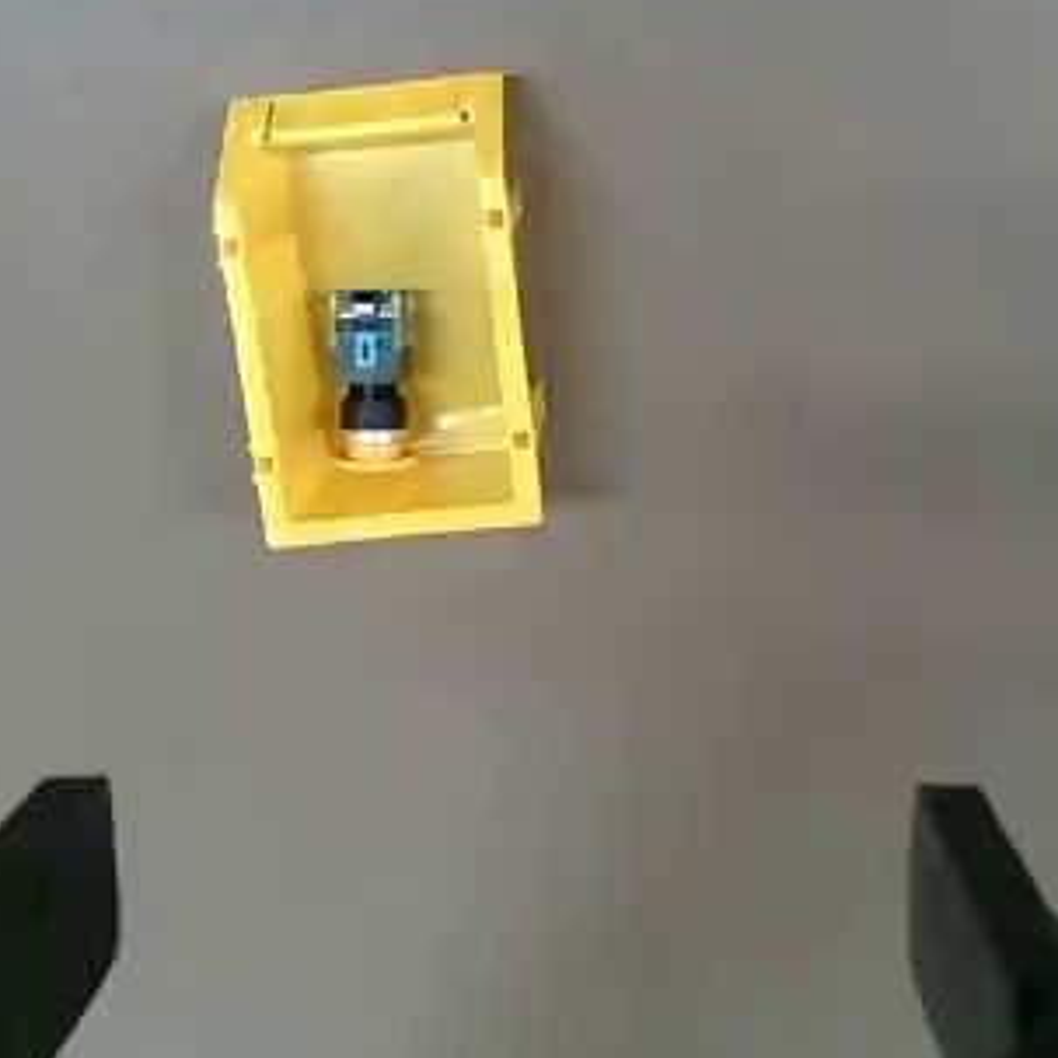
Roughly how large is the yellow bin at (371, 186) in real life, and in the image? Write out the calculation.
Real span ≈ 18.3 cm
Opposite edges: (353, 87), (400, 535)
Span in the image = √((400 − 353)² + (535 − 87)²) = 450 px
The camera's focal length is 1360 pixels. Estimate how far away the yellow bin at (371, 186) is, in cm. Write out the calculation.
Depth = focal length × real span / span in the image = 1360 × 18.3 / 450 = 55.3 cm
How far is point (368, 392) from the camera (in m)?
0.571
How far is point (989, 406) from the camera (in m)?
0.611
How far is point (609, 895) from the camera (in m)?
0.667
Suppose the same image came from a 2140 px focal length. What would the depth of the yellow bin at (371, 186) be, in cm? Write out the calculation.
Depth = focal length × real span / span in the image = 2140 × 18.3 / 450 = 87.0 cm
